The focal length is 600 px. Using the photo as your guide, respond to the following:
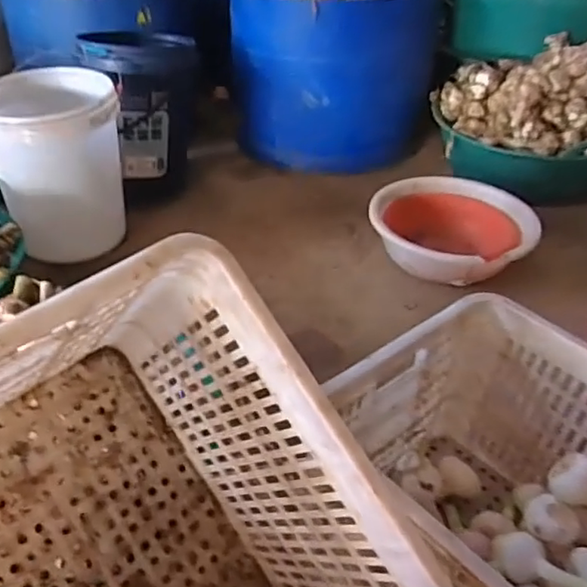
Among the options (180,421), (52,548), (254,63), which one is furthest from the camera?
(254,63)

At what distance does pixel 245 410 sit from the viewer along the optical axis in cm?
56.7

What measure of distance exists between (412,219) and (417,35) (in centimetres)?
50.1

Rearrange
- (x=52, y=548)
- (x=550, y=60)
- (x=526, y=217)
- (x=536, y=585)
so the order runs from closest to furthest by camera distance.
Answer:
(x=52, y=548)
(x=536, y=585)
(x=526, y=217)
(x=550, y=60)

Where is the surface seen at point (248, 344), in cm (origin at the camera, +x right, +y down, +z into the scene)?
(-4.2, 4.4, 50.7)

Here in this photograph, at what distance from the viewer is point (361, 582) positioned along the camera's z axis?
56.2 cm

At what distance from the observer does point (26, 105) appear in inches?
49.97

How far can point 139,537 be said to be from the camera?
0.64m

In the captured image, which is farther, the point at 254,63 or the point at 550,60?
the point at 254,63

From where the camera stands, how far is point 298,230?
151.7 centimetres

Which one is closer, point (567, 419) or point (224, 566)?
point (224, 566)

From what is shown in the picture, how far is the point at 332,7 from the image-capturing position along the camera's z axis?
4.824 feet

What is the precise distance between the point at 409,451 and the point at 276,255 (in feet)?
1.78

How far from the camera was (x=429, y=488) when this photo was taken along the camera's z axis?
2.767ft

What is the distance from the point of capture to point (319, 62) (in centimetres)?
158.1

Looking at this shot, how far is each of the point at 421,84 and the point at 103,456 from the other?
132.7 centimetres

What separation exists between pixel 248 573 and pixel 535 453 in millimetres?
445

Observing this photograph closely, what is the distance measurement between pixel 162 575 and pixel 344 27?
4.308ft

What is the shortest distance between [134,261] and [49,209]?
0.96m

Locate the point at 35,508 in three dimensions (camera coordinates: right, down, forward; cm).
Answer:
(-27.2, 22.6, 59.2)

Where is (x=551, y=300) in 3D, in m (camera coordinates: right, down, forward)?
(0.631, 0.019, 1.628)

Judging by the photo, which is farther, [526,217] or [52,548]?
[526,217]

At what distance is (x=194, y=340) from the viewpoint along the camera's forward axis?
0.56 m
